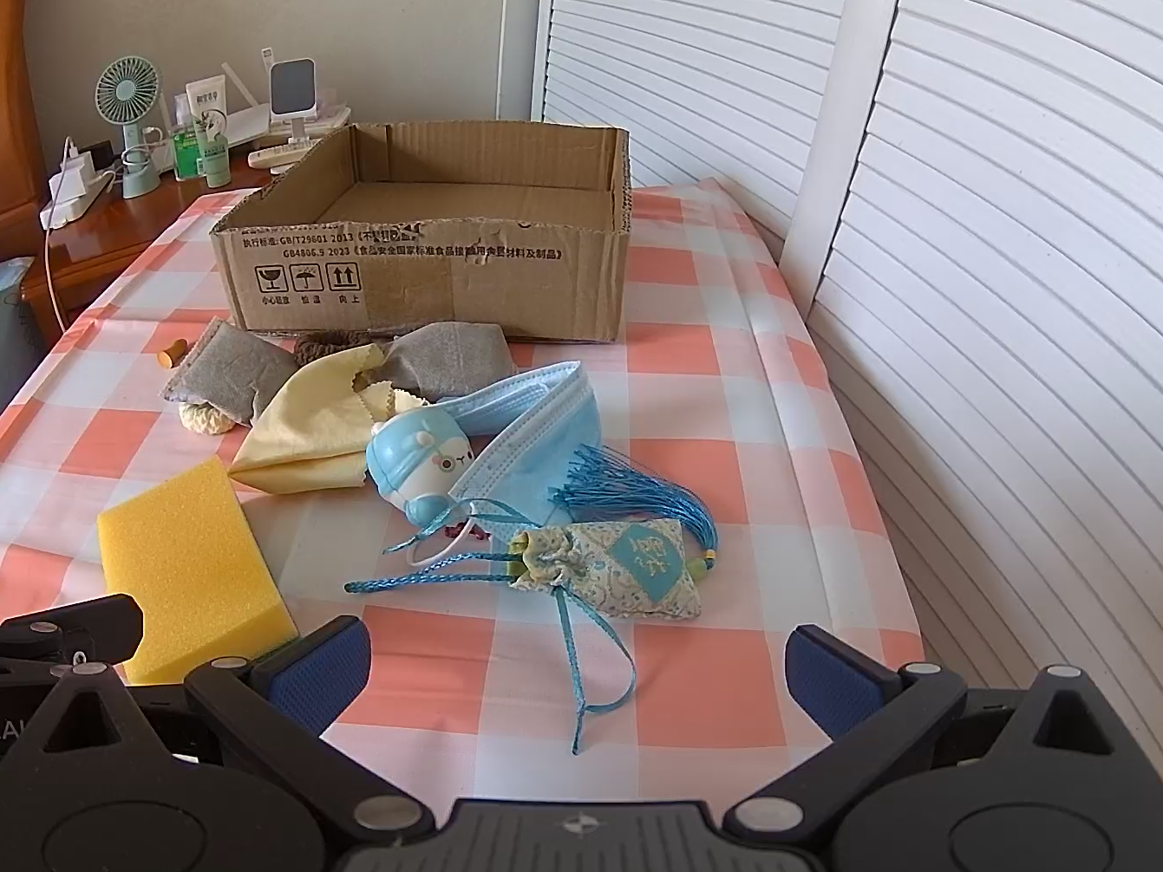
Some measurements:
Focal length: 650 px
What's the camera's distance to the yellow cloth? Answer in a sentence. -> The camera is 28.3cm from the yellow cloth.
Is the yellow sponge nearer the camera than the blue face mask, or is it the reverse? Answer in a sentence. -> That would be the yellow sponge.
I want the one farther from the camera, the blue round toy or the open cardboard box. Tell me briefly. -> The open cardboard box, I'd say.
the blue round toy how wide
Tell me briefly. -> Around 4.4cm across.
